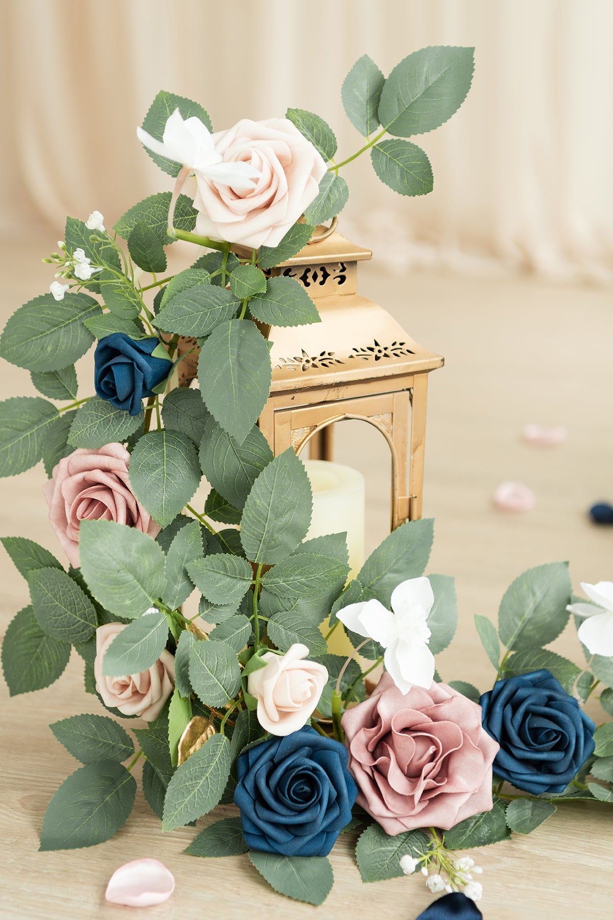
Is the cream ivory rose at (269, 188) nearer than 25 inches to the camera or not? (Y/N) N.
Is the spot at pixel (24, 660) nearer than 20 inches to the camera or not? (Y/N) N.
Is the navy blue rose at (295, 794) nearer than 20 inches to the camera or not? (Y/N) N.
Is the blush pink rose at (418, 756) nearer than 10 inches to the camera or not? (Y/N) N.
Is the gold lantern at (345, 370) nearer than 16 inches to the camera or not? (Y/N) N.
